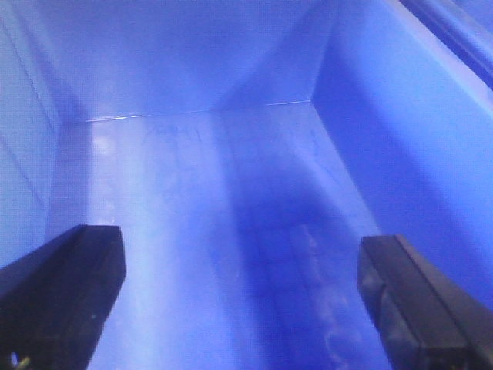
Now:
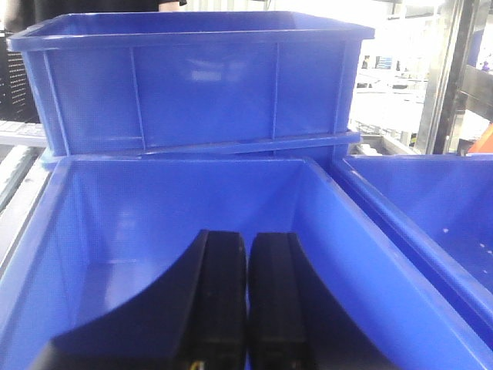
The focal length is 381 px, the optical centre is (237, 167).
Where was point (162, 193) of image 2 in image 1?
[140, 25]
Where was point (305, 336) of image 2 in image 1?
on the gripper
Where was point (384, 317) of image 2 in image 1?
[459, 197]
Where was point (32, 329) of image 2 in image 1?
out of view
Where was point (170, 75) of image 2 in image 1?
out of view
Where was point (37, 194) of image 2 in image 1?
out of view
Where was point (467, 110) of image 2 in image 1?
out of view
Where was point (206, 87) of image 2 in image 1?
out of view
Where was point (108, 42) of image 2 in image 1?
out of view
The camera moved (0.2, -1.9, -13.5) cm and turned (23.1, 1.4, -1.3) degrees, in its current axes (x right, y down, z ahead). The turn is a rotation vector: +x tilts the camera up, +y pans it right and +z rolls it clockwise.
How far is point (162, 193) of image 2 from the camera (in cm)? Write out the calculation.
Same point in image 1: (140, 25)
Lens distortion: small
Corrected for the turn = (140, 25) rotated by (-23.1, -1.4, 1.3) degrees = (138, 182)
Shift in x = 138 - 162 = -24 px
Pixels from centre = 138 - 237 = -99 px
Depth = (focal length × move right - pixels from centre × move ahead) / shift = (381 × 0.2 - (-99) × (-13.5)) / (-24) = (76.2 - 1336.5) / (-24) = -1260.3 / (-24) = 52.5 cm
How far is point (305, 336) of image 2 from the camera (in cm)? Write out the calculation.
Same point in image 1: it moves with the camera, so can't triangulate
Depth by eye ≈ 7.2 cm
